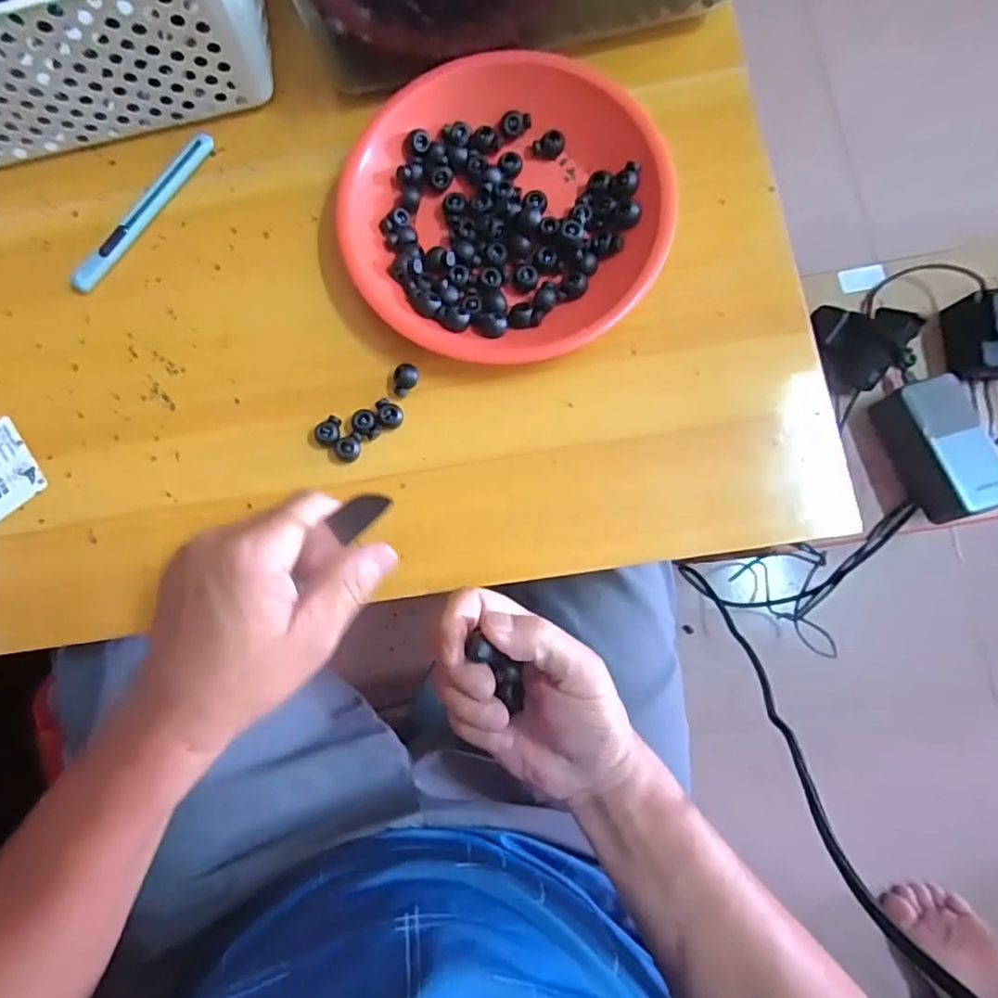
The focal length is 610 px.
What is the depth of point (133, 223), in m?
0.404
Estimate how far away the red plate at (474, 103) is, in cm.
37.5
